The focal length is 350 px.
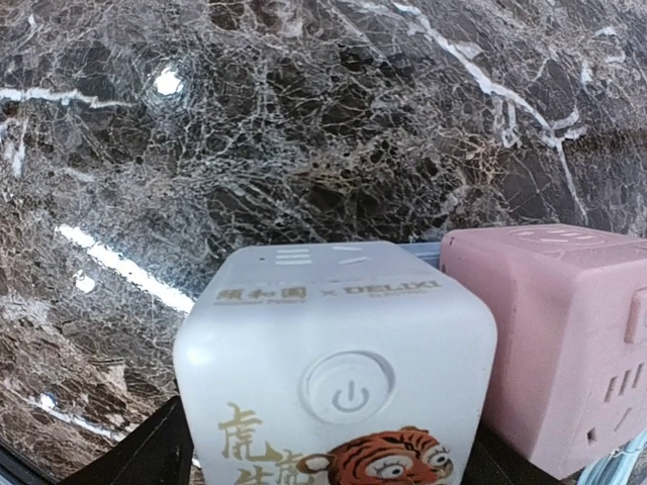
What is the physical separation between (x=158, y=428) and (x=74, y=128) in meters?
0.13

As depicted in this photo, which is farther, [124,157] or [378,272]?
[124,157]

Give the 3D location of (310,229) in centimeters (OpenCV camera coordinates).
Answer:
(-0.1, -0.5, 13.4)

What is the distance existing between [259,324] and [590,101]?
0.629ft

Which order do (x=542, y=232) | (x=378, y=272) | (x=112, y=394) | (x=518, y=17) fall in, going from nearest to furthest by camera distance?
(x=378, y=272)
(x=542, y=232)
(x=518, y=17)
(x=112, y=394)

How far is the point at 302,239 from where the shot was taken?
0.14 metres

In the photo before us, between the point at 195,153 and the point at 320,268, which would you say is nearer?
the point at 320,268

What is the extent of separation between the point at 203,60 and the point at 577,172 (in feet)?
0.59

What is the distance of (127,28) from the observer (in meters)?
0.12

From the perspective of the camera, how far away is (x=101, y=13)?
0.368ft

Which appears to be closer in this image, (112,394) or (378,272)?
(378,272)

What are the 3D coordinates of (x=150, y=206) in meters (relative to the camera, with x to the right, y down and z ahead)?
(-0.066, -0.015, 0.129)

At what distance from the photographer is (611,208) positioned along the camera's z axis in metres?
0.14

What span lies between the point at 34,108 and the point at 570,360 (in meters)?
0.21

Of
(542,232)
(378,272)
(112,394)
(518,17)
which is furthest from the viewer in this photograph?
(112,394)

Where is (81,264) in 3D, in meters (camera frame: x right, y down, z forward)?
(-0.104, 0.009, 0.131)

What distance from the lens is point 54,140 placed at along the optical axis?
0.12m

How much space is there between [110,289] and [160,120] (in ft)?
0.25

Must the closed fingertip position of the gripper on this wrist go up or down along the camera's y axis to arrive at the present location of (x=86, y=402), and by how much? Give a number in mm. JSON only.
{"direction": "down", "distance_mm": 33}

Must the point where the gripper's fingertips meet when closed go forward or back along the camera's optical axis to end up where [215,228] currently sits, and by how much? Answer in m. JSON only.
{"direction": "forward", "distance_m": 0.039}

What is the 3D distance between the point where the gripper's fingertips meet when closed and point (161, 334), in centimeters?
8.2

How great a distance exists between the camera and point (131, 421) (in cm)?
14.6

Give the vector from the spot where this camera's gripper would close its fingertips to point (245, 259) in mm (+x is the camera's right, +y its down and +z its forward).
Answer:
(-20, -47, 3)

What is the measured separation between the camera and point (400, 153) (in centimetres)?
13.1

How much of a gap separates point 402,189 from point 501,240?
56mm

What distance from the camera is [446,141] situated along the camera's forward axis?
0.429ft

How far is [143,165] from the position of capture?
0.13 meters
